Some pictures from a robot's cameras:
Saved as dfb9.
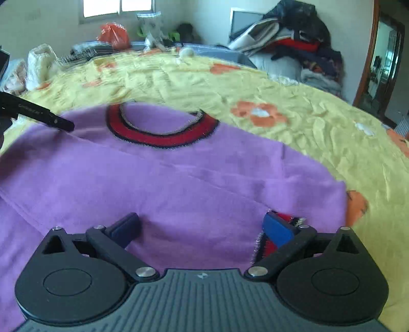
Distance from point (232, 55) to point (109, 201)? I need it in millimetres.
Roughly 928mm in a straight line.
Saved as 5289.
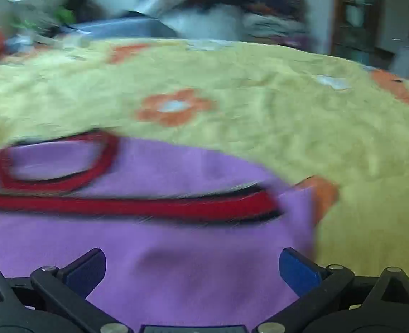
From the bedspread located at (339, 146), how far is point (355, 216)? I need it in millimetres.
Around 101mm, point to point.
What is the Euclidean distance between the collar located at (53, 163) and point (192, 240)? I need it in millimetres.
Best guess: 178mm.
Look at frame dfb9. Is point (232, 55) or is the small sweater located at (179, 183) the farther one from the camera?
Point (232, 55) is more distant.
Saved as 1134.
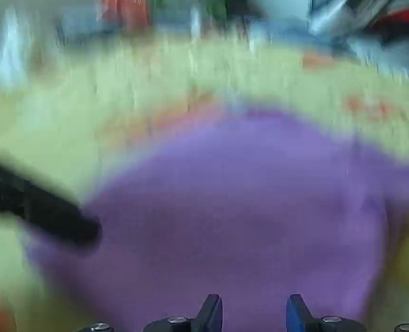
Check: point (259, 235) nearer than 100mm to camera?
No.
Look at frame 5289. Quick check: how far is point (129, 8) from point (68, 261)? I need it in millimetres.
approx 2874mm
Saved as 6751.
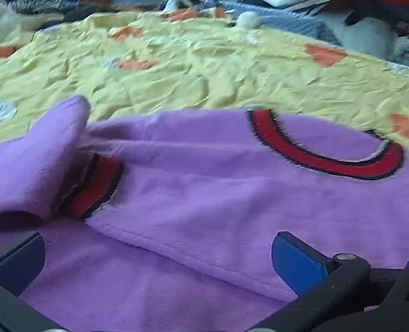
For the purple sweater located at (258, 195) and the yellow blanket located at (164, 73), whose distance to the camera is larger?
The yellow blanket.
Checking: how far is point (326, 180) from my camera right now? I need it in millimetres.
I'd say 295mm.
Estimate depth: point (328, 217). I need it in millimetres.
Depth: 253mm.
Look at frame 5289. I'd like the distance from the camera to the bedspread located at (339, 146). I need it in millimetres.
270mm or so.
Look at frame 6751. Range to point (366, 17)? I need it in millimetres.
Approximately 1756mm.
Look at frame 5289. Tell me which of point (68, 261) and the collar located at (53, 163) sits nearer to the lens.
That would be point (68, 261).
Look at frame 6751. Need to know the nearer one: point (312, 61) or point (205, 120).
Point (205, 120) sits closer.
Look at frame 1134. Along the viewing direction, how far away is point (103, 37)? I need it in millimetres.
1230mm from the camera.
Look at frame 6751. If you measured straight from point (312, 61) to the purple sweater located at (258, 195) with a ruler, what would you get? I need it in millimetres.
About 445mm, straight-line.
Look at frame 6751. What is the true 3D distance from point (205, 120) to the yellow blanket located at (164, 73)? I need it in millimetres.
The distance is about 177mm.
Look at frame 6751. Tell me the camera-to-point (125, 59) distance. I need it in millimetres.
The camera is 552mm from point (125, 59).
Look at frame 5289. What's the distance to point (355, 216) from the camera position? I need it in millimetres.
Approximately 196mm.
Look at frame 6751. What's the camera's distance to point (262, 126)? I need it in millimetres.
Looks like 349mm.
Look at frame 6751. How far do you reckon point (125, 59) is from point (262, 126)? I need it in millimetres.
Around 308mm.
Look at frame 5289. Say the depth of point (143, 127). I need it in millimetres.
Estimated at 308mm.
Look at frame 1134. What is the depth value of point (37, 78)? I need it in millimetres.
796mm, roughly.
